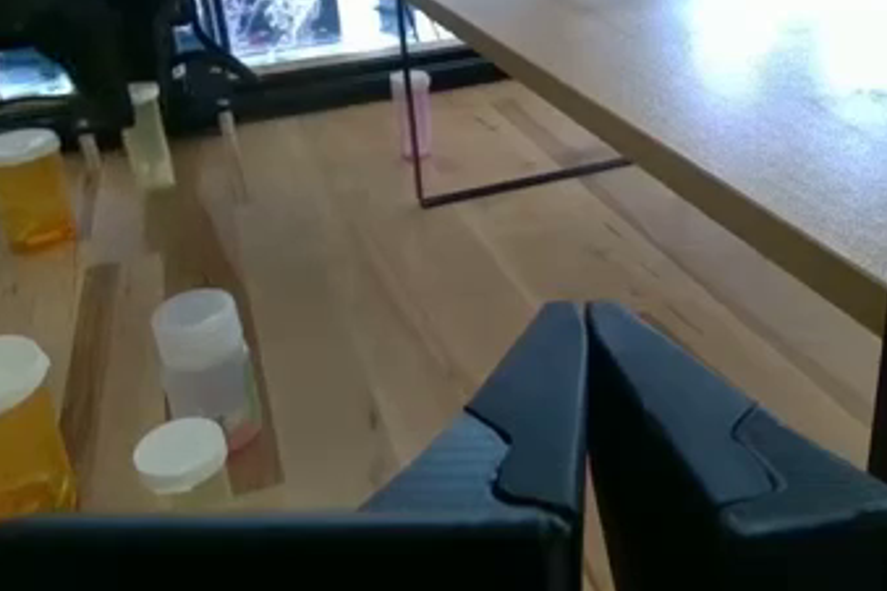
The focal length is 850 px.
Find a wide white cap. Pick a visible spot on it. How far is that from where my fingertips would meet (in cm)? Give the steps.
Where the fingertips would meet: pixel (594, 334), depth ≈ 10.9 cm
Wide white cap: pixel (194, 320), depth ≈ 32.5 cm
Ahead = object depth − fingertip depth = 32.5 − 10.9 = 21.6 cm
Right of the fingertips ≈ -13.3 cm
Down from the fingertips ≈ 3.1 cm
Total distance = √(ahead² + right² + down²) = √(21.6² + (-13.3)² + 3.1²) = 25.6 cm
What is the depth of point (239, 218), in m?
0.549
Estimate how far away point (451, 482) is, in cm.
6.1
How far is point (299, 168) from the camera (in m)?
0.624
